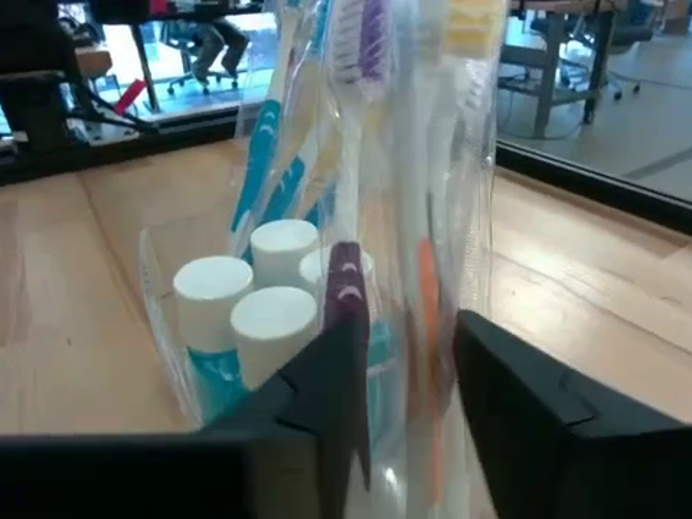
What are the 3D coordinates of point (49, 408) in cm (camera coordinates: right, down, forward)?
(-13.8, 6.9, 22.5)

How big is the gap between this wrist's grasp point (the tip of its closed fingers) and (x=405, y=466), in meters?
0.031

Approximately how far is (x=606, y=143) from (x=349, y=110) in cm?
328.4

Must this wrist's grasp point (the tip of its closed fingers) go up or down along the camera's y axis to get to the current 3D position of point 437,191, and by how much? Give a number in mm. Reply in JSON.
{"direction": "up", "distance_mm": 32}

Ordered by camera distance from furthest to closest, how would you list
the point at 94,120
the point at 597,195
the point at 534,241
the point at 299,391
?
the point at 94,120
the point at 597,195
the point at 534,241
the point at 299,391

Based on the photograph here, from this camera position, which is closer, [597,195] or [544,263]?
[544,263]

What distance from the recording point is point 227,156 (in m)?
0.508

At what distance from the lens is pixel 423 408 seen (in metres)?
0.105

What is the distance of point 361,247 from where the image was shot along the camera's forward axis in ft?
0.354

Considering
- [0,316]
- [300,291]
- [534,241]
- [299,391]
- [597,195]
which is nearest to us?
[299,391]

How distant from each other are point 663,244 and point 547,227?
83 mm

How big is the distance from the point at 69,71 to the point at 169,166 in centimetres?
12.7

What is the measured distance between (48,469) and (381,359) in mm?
76

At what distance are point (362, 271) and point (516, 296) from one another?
209 millimetres

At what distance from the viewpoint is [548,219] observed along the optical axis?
14.43 inches

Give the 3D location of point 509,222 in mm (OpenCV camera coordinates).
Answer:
(130, -29, 364)

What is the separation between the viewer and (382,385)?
0.347ft

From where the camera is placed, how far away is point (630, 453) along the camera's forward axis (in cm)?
4.7

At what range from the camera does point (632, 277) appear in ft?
0.984

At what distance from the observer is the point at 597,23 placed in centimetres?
315.0

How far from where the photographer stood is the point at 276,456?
1.57 inches

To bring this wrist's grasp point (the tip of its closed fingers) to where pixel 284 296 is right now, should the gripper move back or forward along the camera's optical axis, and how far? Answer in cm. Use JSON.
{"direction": "forward", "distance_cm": 2.0}

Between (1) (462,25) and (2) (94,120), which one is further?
(2) (94,120)

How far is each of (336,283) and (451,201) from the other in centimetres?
3.1

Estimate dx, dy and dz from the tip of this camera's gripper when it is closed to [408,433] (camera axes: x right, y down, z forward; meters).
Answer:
(-0.002, 0.023, -0.001)

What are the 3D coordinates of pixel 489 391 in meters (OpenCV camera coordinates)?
(0.026, 0.024, 0.083)
